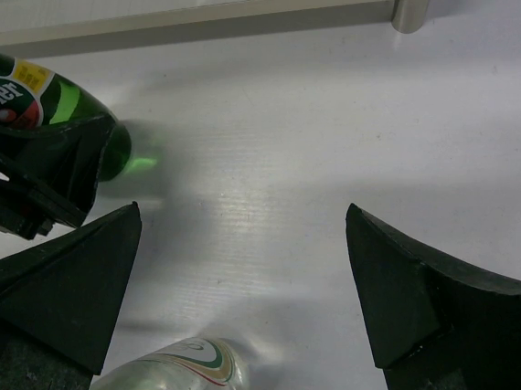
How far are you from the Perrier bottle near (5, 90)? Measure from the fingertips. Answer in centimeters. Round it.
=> 16cm
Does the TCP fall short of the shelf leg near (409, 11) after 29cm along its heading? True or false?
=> false
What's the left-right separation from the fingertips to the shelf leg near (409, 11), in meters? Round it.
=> right by 0.12m
